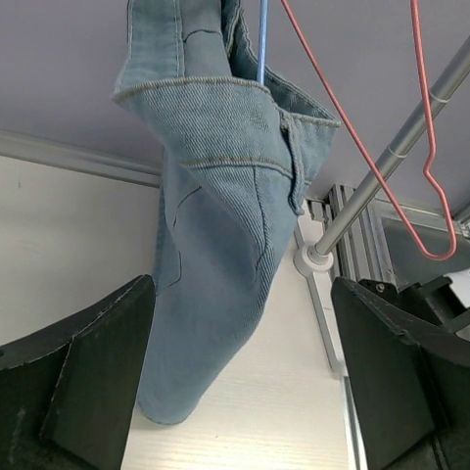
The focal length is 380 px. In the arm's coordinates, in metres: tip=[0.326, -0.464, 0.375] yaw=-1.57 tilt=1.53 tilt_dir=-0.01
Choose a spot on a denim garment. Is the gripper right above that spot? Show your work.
Denim garment: pixel (246, 144)
Where the gripper would land: (154, 445)
Error right in the picture ~ -0.006 m (measured in the arm's xy plane; from this camera angle, the point appears right of the landing spot)
Error up in the picture ~ 0.064 m
Picture right, in the arm's axes = (cos(yaw), sin(yaw)) = (cos(-1.57), sin(-1.57)) = (0.001, -1.000)
Picture up, in the arm's axes = (-sin(yaw), cos(yaw)) = (1.000, 0.001)
Move = error right * picture right + error up * picture up = -0.006 * (0.001, -1.000) + 0.064 * (1.000, 0.001) = (0.064, 0.006) m
New position = tip + move = (0.326, -0.464) + (0.064, 0.006) = (0.390, -0.458) m
Length of the move = sqrt(0.064**2 + 0.006**2) = 0.064 m
Lined up (within 0.02 m)? 0.064 >= 0.02, so no
